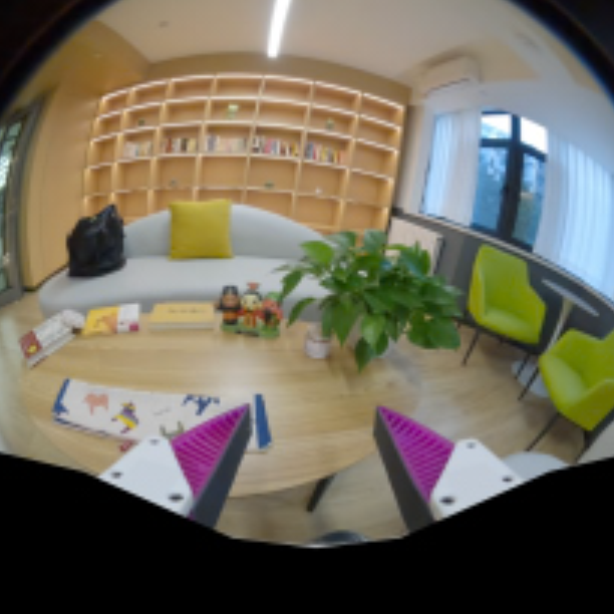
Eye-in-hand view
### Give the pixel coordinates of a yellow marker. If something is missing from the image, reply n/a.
n/a

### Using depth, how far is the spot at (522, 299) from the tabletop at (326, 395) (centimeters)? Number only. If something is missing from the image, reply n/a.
186.0

